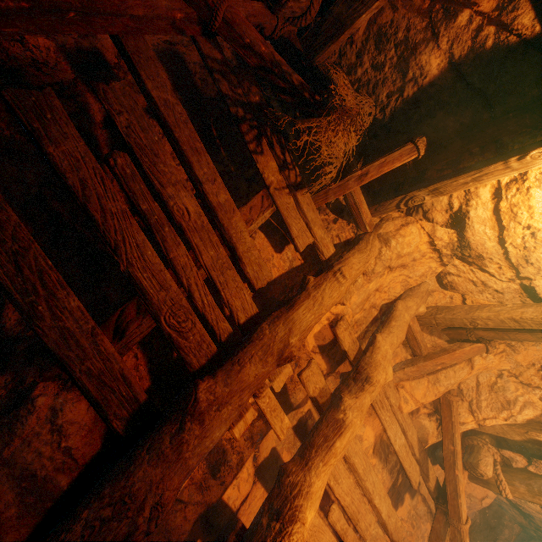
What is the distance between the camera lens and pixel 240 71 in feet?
8.43

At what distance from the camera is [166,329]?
1.86 meters

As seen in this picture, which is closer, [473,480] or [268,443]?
[268,443]

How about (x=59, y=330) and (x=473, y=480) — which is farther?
(x=473, y=480)

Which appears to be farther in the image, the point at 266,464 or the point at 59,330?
the point at 266,464

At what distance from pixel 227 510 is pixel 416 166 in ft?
13.2

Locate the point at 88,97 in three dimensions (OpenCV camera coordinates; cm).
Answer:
(-135, -129, 201)

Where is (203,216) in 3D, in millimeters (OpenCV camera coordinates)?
(-532, -432, 2143)

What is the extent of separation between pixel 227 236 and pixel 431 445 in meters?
4.93

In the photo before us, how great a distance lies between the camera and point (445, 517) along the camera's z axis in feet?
11.8

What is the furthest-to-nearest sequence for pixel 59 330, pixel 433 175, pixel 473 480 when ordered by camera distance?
pixel 473 480
pixel 433 175
pixel 59 330

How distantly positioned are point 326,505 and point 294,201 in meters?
3.49

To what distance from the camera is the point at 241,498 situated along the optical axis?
2.71m

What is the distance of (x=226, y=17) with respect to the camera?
2100 millimetres

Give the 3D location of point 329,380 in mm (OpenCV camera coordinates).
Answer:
(734, 1367, 3379)

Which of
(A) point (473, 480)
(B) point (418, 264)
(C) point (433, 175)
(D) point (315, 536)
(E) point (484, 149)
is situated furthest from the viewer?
(A) point (473, 480)

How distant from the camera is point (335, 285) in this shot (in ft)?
8.47

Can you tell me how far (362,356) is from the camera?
3061mm

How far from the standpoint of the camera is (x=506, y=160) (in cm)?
238

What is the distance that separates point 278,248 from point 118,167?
1622mm

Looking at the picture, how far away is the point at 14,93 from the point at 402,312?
3.99 m

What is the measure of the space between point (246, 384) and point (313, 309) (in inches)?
34.8

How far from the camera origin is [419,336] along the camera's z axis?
370 cm
